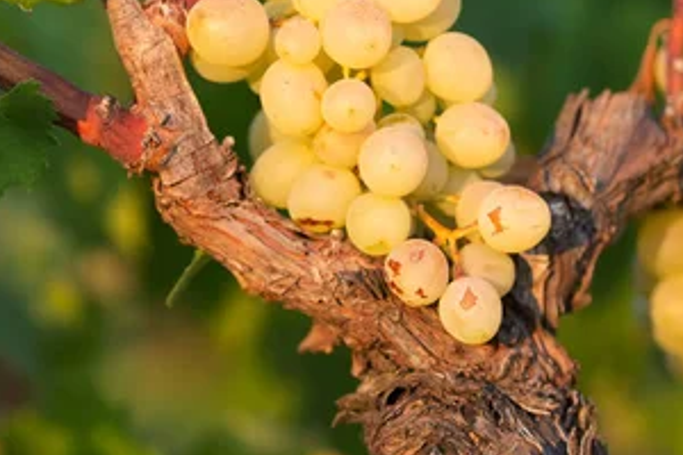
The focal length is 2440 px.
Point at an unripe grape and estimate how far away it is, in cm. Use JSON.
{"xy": [228, 28], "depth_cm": 53.2}
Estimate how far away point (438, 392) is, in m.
0.534
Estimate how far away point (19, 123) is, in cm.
53.7
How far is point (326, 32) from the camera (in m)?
0.532
